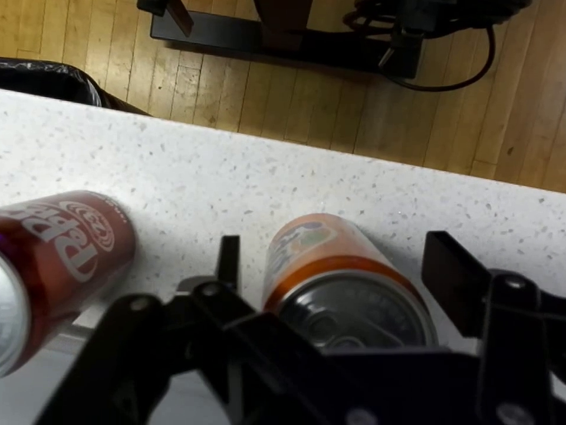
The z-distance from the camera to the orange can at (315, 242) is 167 millimeters.
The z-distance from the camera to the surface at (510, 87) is 1072 millimeters.
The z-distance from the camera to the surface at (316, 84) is 1086 millimeters.
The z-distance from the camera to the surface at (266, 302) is 140 millimeters.
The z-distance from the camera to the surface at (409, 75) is 1036 millimeters.
